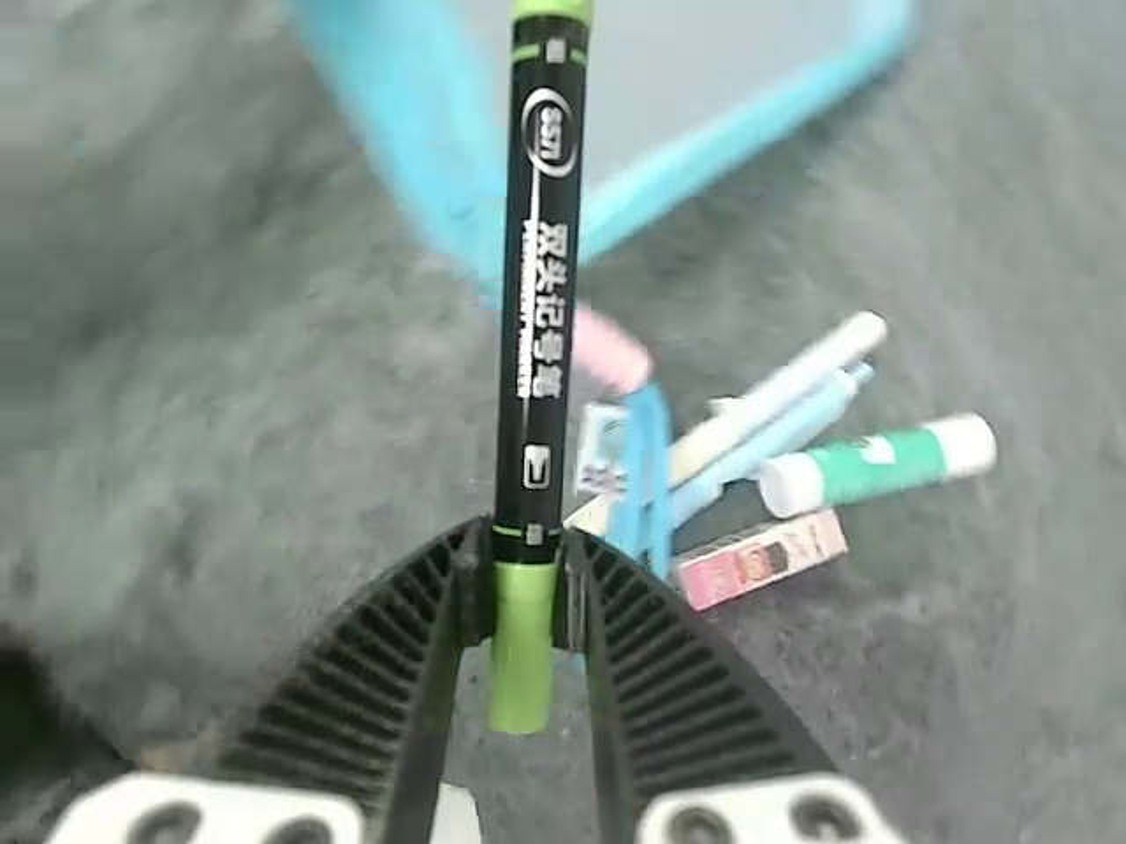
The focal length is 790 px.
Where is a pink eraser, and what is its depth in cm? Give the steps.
Pixel: (760, 558)
Opposite edges: (752, 534), (770, 583)
Apparent span = √((770 - 752)² + (583 - 534)²) = 52 px
Real span ≈ 1.7 cm
Distance = focal length · real span / apparent span = 790 · 1.7 / 52 = 25.8 cm
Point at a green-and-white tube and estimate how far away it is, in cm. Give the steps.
Pixel: (891, 461)
Opposite edges: (870, 437), (883, 493)
Apparent span = √((883 - 870)² + (493 - 437)²) = 57 px
Real span ≈ 2.0 cm
Distance = focal length · real span / apparent span = 790 · 2.0 / 57 = 27.7 cm
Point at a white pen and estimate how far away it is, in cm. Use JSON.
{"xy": [773, 389], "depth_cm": 27.0}
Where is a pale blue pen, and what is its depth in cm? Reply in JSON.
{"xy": [773, 435], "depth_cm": 26.8}
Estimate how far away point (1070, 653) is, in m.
0.288
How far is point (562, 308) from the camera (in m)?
0.124
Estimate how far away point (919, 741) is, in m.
0.273
